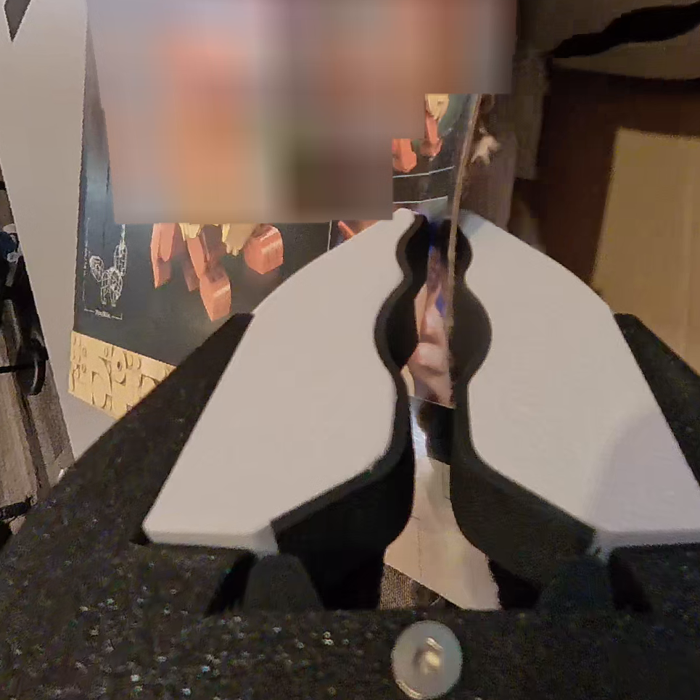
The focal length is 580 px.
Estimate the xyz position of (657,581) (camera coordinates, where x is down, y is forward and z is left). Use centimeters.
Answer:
(2.3, 6.0, -3.2)

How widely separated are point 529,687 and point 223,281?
18.8 centimetres

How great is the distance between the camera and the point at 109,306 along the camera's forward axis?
0.288m

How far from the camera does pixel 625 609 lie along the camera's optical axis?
6.1 centimetres

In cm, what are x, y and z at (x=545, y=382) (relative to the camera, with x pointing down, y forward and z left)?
(0.4, 8.1, -2.8)

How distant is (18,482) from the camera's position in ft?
9.788

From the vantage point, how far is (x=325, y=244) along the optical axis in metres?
0.179

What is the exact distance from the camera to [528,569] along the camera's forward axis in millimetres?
74

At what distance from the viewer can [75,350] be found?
32.0cm

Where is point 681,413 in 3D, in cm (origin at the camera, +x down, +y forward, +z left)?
(0.8, 7.4, -4.4)

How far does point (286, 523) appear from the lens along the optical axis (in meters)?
0.070

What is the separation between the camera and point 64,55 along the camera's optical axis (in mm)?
501

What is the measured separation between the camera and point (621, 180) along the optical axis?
17.9 centimetres
